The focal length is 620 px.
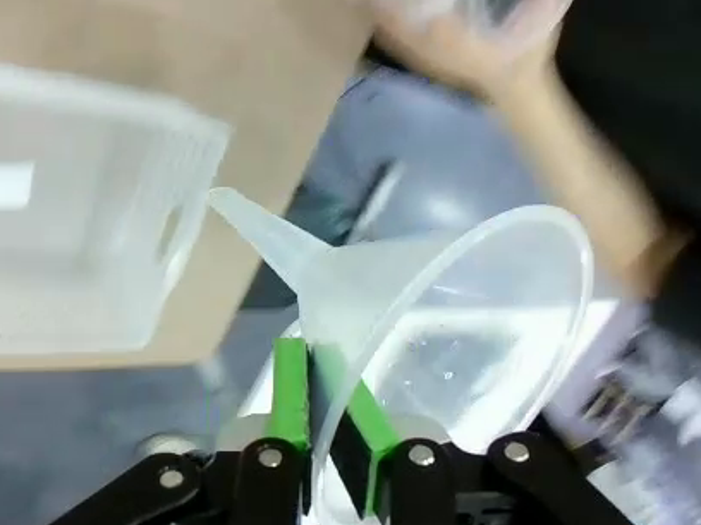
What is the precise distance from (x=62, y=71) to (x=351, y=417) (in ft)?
1.30

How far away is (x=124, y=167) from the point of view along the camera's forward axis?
0.49 meters

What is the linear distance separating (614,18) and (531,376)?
430 mm

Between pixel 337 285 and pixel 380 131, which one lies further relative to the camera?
pixel 380 131

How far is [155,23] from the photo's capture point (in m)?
0.43

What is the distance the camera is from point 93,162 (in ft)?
1.54

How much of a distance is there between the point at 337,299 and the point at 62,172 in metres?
0.39

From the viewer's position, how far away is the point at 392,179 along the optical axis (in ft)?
7.35

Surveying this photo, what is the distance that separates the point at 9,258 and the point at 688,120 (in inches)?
23.94

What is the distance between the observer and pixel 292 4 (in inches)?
19.65

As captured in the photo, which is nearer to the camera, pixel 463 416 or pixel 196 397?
pixel 463 416

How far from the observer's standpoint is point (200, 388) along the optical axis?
218.7 centimetres

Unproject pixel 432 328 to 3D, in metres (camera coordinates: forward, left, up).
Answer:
(0.200, -0.026, -0.021)

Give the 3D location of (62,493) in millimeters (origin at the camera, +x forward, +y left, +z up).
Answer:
(2039, 1047, -880)

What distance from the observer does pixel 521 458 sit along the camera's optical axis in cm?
10.7

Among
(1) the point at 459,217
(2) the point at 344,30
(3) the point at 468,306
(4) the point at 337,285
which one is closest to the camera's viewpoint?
(4) the point at 337,285

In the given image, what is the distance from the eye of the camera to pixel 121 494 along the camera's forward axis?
0.09 m

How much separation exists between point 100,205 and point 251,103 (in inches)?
6.31

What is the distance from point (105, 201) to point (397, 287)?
434 millimetres

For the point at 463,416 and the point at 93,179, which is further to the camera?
the point at 93,179

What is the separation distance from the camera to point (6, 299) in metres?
0.48

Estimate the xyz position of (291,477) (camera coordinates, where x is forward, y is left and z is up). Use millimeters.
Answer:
(98, 9, -35)

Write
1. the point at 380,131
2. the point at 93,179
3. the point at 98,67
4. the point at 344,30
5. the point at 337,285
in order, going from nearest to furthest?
the point at 337,285, the point at 98,67, the point at 93,179, the point at 344,30, the point at 380,131
